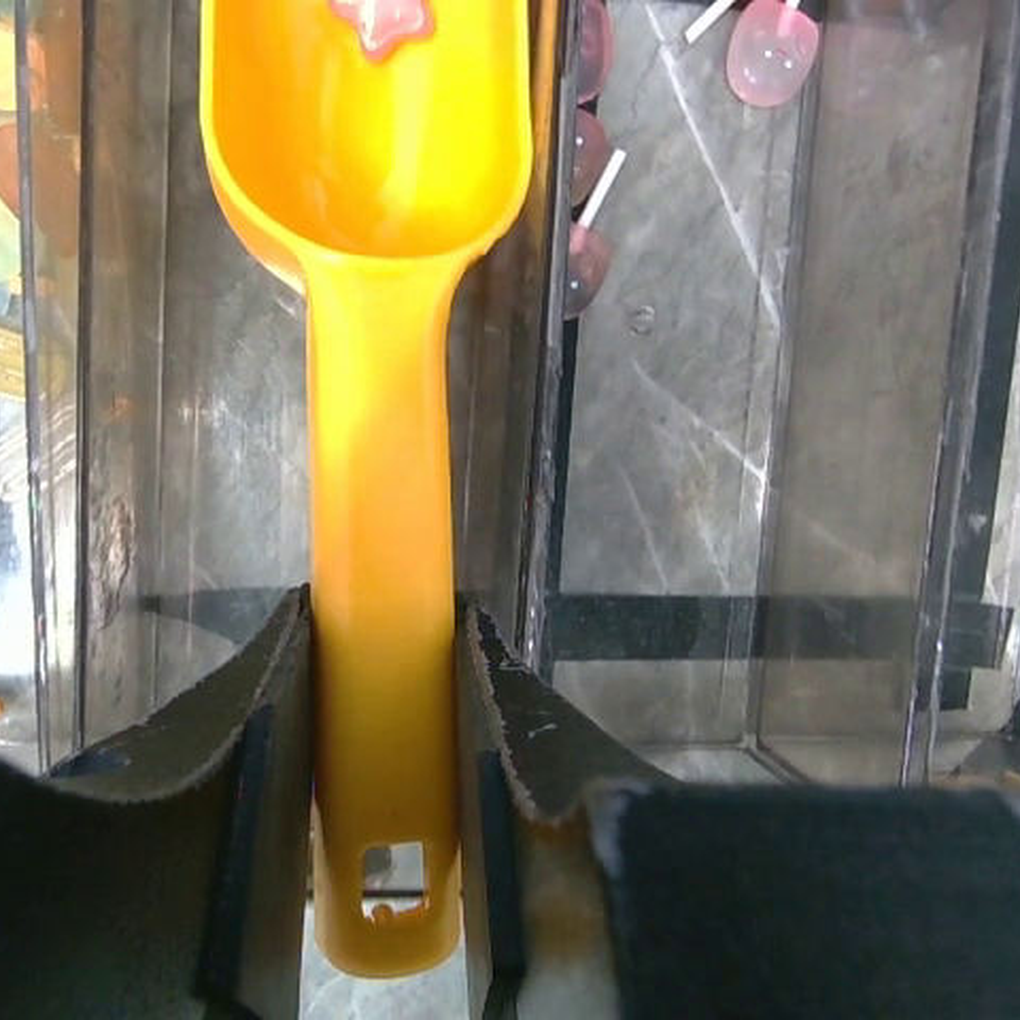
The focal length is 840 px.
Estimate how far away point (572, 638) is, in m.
0.21
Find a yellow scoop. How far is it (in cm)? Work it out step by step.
Pixel: (364, 179)
Endpoints: (365, 58), (365, 974)
Apparent size = 974 - 58 = 916 px
Actual size: about 16.5 cm
Depth = focal length * actual size / apparent size = 840 * 16.5 / 916 = 15.1 cm
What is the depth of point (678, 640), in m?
0.22
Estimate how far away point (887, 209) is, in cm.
21.0
